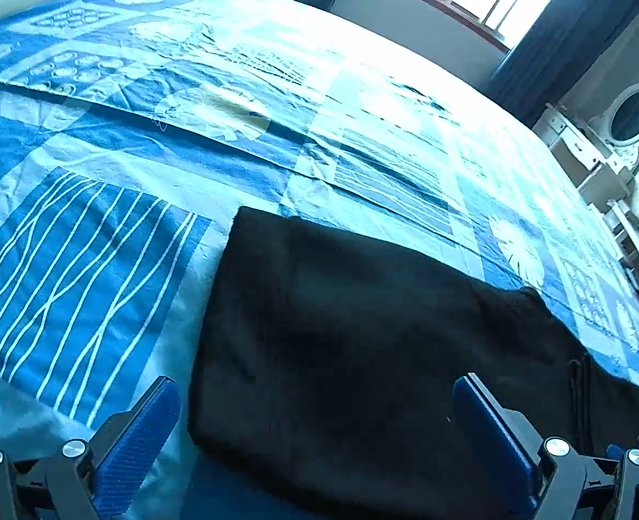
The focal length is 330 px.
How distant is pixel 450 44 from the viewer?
235.1cm

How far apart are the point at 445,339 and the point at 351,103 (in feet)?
1.340

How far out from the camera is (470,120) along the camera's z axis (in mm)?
797

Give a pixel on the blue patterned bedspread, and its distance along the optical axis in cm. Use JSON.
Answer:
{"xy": [99, 177], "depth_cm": 21.1}

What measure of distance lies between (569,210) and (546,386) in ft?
2.585

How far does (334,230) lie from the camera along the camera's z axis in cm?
22.6

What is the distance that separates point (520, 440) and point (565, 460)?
0.015m

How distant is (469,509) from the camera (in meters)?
0.148

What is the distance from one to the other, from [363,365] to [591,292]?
1.942 feet

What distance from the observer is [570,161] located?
2002mm

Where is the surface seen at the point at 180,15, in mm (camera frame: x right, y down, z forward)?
(-300, -545, 543)

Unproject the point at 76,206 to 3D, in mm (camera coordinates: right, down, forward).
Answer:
(-169, -41, 186)

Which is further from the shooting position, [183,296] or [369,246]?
[369,246]

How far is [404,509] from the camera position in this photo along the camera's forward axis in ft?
0.445

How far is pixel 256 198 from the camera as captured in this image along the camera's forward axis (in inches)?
10.41

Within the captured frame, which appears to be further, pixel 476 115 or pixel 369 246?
pixel 476 115

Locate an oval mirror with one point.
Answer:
(632,117)

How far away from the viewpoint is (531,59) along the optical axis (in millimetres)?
2131
